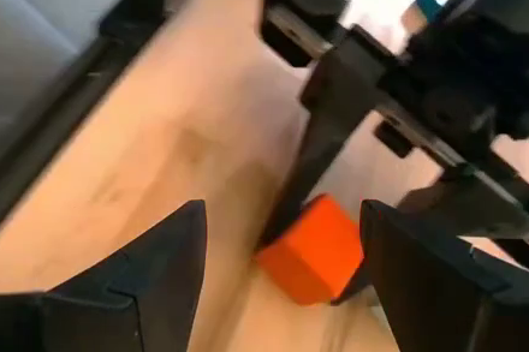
Question: How far to the left or right of where the gripper is pointing is the small orange block at pixel (309,261)? Give it in centimetres. Tell me briefly.
Answer: Just about 1.1 centimeters right.

Question: Is the small orange block at pixel (309,261) beyond where the jaws end up after a 6.5 centimeters advance along their pointing direction?
Answer: no

